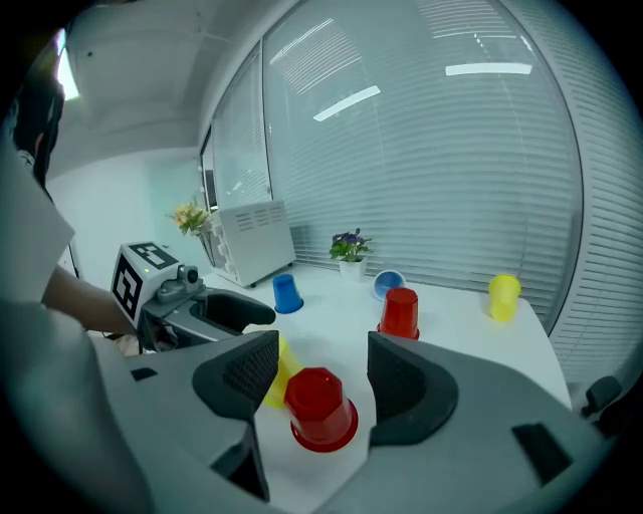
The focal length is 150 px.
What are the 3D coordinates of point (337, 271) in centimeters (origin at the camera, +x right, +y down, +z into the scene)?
(5.0, 5.2, 53.0)

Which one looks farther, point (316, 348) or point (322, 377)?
point (316, 348)

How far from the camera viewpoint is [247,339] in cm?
7.1

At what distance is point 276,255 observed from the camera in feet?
1.795

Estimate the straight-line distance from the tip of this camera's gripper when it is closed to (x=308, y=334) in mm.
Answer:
181

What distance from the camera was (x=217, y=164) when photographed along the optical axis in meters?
1.182

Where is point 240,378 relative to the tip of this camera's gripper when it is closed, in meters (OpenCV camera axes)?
(-0.029, 0.000, -0.056)

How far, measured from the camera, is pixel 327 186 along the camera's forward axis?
1.673 feet

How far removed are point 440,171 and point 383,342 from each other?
0.413m

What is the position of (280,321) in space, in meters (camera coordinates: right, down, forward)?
(-0.091, 0.140, 0.307)

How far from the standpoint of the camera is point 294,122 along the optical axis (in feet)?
1.645

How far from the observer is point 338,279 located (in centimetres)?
46.8

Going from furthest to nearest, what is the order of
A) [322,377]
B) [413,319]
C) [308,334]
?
[308,334]
[413,319]
[322,377]

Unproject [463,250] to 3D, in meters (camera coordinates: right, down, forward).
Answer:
(0.349, -0.016, 0.296)

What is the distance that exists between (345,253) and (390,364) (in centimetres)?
35.5

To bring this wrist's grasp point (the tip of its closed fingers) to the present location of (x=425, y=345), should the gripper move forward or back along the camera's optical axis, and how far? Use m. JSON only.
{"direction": "back", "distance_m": 0.046}

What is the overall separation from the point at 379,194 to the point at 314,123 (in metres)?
0.366

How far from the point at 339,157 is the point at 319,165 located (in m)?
0.083

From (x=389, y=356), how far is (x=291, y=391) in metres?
0.087

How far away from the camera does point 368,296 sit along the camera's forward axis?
353 mm

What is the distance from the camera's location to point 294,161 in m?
0.565

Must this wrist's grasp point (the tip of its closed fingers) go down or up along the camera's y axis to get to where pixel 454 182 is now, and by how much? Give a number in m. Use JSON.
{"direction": "up", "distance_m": 0.229}

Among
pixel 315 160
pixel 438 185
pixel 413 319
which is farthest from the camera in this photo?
pixel 315 160

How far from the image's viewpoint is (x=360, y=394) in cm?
14.6

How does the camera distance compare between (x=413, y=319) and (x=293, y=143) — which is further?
(x=293, y=143)

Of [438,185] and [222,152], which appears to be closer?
[438,185]

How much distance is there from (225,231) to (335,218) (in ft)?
1.169
